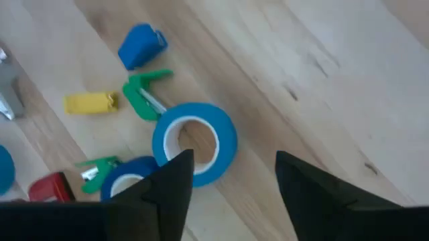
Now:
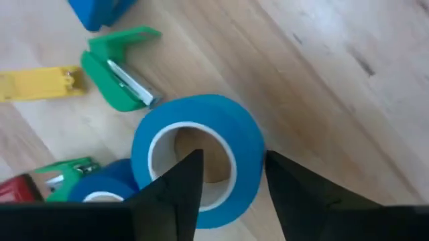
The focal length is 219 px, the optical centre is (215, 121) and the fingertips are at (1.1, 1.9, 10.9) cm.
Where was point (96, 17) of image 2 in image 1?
[135, 62]
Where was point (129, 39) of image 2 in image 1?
[155, 76]
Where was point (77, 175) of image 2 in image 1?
[108, 167]
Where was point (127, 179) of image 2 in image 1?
[146, 165]
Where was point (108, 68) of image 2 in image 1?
[140, 93]
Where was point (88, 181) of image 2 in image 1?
[119, 168]
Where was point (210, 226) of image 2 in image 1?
[203, 183]
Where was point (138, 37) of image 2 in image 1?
[160, 75]
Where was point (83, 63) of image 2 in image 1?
[123, 90]
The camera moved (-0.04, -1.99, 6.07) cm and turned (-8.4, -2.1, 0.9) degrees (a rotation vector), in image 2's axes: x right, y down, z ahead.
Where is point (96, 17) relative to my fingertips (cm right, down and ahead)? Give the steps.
Match in image 1: (135, 62)
Lens distortion: small
With the camera's turn undone = (135, 62) rotated by (8.4, 2.1, -0.9) degrees = (139, 28)
Disparity in x = 139 − 96 = 43 px
Pixels from centre = 139 − 215 = -76 px
Depth = (focal length × move right − pixels from centre × move ahead) ÷ disparity = (219 × (-0.04) − (-76) × 6.07) ÷ 43 = (-8.76 − (-461.32)) ÷ 43 = 452.56 ÷ 43 = 10.5 cm
Right of the camera = (x − centre x) × depth ÷ focal length = (96 − 215) × 10.5 ÷ 219 = -5.7 cm
Down from the camera = (y − centre y) × depth ÷ focal length = (17 − 121) × 10.5 ÷ 219 = -5.0 cm
Offset = (right, down, depth) − fingertips = (-5.7, -5.0, 10.5) − (1.1, 1.9, 10.9) = (-6.8, -6.9, -0.4) cm
Between the fingers? no
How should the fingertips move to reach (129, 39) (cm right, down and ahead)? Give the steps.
Match in image 1: (155, 76)
Lens distortion: small
With the camera's turn undone = (155, 76) rotated by (8.4, 2.1, -0.9) degrees = (160, 43)
Disparity in x = 160 − 129 = 31 px
Pixels from centre = 160 − 215 = -55 px
Depth = (focal length × move right − pixels from centre × move ahead) ÷ disparity = (219 × (-0.04) − (-55) × 6.07) ÷ 31 = (-8.76 − (-333.85)) ÷ 31 = 325.09 ÷ 31 = 10.5 cm
Right of the camera = (x − centre x) × depth ÷ focal length = (129 − 215) × 10.5 ÷ 219 = -4.1 cm
Down from the camera = (y − centre y) × depth ÷ focal length = (39 − 121) × 10.5 ÷ 219 = -3.9 cm
Offset = (right, down, depth) − fingertips = (-4.1, -3.9, 10.5) − (1.1, 1.9, 10.9) = (-5.2, -5.8, -0.4) cm
Between the fingers? no
